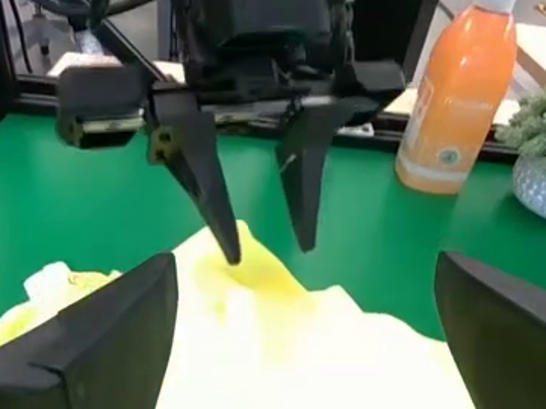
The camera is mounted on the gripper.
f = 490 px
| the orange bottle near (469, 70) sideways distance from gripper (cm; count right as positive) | 18.8 |
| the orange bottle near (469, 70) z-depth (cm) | 46.0 |
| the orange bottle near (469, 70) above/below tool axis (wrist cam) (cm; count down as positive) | -0.6 |
